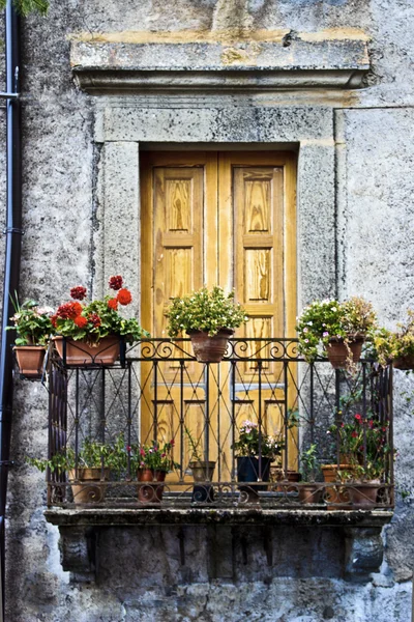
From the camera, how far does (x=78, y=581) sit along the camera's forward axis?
399 inches

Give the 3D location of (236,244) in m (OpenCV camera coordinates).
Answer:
(0.20, -0.46, 10.88)

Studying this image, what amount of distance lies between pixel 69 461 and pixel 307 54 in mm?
3180

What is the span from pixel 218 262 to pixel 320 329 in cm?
128

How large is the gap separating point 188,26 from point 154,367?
241 centimetres

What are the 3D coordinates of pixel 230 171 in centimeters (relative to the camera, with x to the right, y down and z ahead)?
(16, -96, 1092)

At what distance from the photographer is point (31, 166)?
1070 cm

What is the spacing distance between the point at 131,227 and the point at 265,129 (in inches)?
44.3

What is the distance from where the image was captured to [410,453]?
10359 mm

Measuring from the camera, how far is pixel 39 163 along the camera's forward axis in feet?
35.1

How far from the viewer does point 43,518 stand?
10297 millimetres

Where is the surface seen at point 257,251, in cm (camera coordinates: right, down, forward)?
(34, -41, 1088)

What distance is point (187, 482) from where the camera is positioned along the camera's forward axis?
9.80 m

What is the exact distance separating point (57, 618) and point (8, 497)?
2.77 feet

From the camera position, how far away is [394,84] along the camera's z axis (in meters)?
10.8

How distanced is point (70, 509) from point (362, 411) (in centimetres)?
194

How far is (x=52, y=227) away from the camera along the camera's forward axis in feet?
35.0

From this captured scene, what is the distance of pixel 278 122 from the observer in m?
10.7
